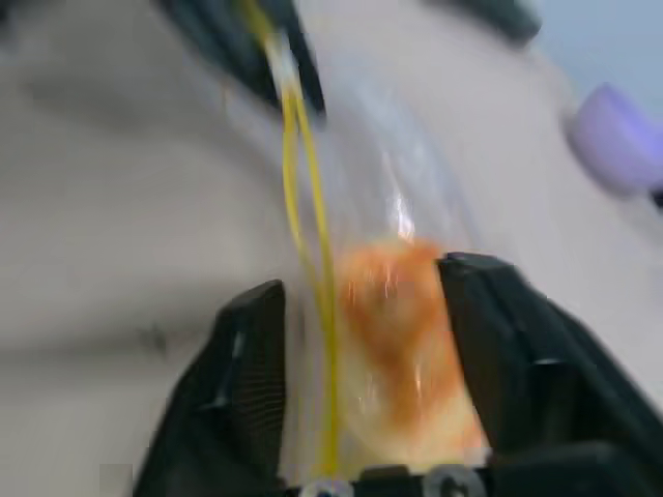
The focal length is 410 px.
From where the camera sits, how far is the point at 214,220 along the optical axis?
0.553 feet

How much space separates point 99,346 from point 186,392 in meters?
0.07

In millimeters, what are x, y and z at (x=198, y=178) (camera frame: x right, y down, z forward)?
(-54, -29, 173)

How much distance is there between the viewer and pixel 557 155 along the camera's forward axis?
0.44 meters

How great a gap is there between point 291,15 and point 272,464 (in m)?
0.13

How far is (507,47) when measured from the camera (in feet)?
1.71

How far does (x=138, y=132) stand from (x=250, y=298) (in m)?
0.12

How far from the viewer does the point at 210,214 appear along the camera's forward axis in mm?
169

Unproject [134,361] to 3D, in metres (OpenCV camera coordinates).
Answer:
(-0.060, 0.036, 0.128)

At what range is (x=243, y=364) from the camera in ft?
0.23

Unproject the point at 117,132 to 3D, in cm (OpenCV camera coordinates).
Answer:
(-8.2, -4.6, 16.0)

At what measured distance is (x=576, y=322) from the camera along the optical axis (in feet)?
0.22

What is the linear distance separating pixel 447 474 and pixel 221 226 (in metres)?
0.13

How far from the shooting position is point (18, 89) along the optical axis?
0.475ft

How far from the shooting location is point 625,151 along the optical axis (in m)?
0.40

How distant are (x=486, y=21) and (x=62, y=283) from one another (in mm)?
532

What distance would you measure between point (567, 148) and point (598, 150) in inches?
1.78

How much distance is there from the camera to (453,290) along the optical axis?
0.09 meters
